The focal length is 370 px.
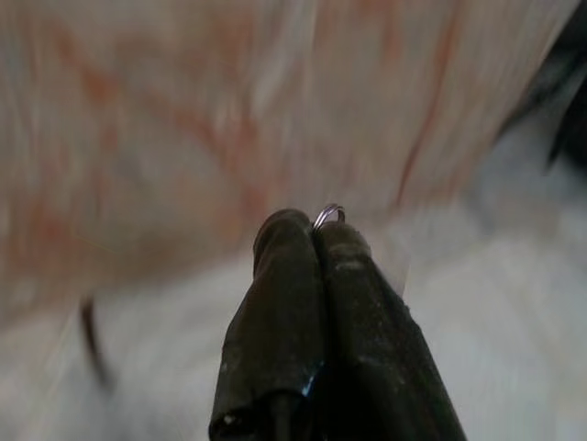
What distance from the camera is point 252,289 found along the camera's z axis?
0.07 metres

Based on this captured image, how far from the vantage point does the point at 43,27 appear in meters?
0.25

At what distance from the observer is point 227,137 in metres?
0.39

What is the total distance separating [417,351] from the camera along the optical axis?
0.06 meters

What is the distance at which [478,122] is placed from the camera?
53.3cm

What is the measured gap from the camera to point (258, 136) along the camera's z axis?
15.85 inches

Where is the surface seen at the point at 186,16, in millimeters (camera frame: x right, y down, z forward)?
(-77, -147, 275)

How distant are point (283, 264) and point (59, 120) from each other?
32.3cm

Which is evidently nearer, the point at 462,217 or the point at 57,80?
the point at 57,80

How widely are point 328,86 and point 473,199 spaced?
704mm

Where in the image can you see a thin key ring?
(329, 214)

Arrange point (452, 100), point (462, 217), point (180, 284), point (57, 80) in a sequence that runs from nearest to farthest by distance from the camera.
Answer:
point (57, 80) < point (452, 100) < point (180, 284) < point (462, 217)

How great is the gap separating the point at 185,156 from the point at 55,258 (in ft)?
0.76

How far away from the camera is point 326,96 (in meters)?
0.39

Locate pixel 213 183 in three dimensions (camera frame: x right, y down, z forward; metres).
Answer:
(-0.091, -0.038, 0.442)

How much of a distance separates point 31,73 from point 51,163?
0.10 metres

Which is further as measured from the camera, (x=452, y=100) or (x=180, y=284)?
(x=180, y=284)

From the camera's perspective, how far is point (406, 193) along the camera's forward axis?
63.0 centimetres
